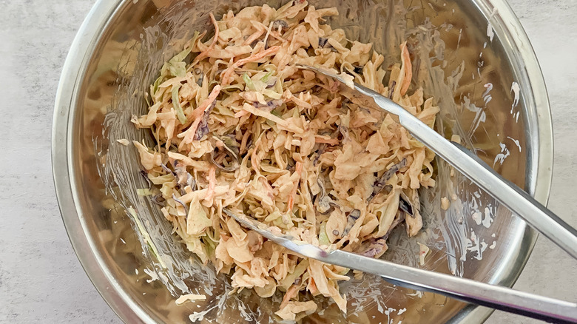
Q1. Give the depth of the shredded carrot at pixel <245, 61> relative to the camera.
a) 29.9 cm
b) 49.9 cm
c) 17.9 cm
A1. a) 29.9 cm

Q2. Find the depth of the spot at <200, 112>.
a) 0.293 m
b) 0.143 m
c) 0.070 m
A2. a) 0.293 m

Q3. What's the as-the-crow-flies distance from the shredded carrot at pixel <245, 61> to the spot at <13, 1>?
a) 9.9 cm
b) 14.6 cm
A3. b) 14.6 cm

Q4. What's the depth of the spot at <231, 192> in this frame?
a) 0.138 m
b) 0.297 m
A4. b) 0.297 m

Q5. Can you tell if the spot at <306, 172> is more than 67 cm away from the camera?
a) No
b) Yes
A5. a) No

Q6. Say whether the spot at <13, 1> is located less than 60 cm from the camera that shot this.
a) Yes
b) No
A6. a) Yes

